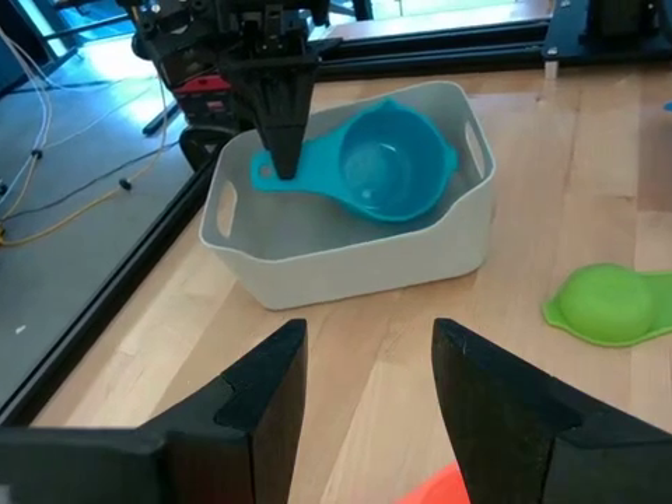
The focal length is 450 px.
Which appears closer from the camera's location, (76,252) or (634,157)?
(634,157)

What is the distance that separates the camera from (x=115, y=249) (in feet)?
6.702

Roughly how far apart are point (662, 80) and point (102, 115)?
3.459 metres

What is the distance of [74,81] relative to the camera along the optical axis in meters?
3.585

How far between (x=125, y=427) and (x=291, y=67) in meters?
0.275

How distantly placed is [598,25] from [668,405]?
363 millimetres

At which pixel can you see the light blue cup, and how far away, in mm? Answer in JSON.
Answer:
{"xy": [380, 160], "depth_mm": 345}

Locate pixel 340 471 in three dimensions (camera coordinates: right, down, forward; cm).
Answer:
(0.3, 12.5, 25.6)

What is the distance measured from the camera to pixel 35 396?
0.347 metres

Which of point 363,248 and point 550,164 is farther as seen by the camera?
point 550,164

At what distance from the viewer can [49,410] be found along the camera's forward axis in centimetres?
34.6

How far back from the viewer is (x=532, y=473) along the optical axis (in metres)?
0.064

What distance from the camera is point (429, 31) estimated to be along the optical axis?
565 millimetres

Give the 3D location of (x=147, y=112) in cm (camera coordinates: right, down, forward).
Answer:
(-127.8, -94.3, 304.5)

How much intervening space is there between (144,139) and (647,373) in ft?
9.694

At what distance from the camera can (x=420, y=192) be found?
0.334 m

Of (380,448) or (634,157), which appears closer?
(380,448)

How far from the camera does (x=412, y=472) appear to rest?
0.245 meters
